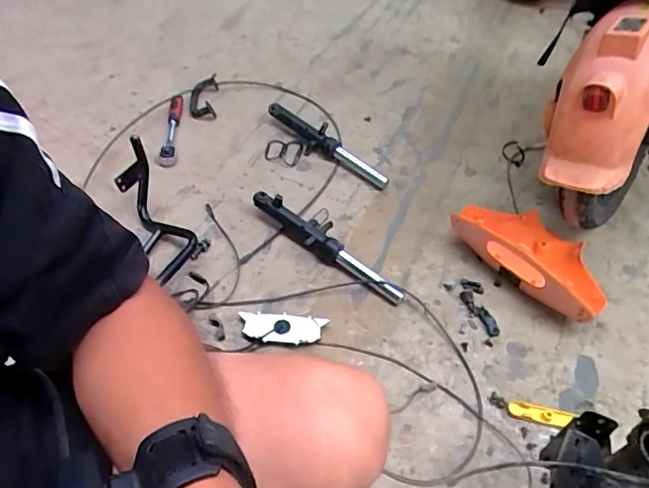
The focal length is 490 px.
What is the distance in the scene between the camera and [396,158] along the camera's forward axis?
1.012m

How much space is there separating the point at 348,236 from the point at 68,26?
1.057 meters

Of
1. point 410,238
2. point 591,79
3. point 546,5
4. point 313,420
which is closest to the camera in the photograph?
point 313,420

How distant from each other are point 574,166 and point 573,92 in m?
0.124

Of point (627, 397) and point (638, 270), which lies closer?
point (627, 397)

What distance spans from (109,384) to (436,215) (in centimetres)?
78.8

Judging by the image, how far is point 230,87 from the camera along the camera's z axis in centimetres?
112.9

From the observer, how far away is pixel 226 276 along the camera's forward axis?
0.871m

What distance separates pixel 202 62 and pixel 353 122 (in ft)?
1.418

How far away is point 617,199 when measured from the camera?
97.4 centimetres

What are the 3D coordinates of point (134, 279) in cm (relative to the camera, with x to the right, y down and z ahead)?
(-12.7, 2.4, 32.5)

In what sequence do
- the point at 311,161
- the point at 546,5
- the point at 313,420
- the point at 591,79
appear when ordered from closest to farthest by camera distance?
the point at 313,420 < the point at 591,79 < the point at 311,161 < the point at 546,5

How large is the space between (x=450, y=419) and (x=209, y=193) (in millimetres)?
603

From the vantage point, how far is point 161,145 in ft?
3.358

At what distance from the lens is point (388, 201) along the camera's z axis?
96.6cm

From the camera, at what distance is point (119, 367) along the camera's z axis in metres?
0.280

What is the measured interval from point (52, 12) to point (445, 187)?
121.0 cm

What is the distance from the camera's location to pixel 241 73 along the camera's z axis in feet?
3.793

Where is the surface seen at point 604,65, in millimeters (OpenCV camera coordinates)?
(429, -273, 747)

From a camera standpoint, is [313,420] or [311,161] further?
[311,161]

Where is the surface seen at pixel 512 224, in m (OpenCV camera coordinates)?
(0.349, -0.037, 0.906)

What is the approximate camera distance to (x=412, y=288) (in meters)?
0.874
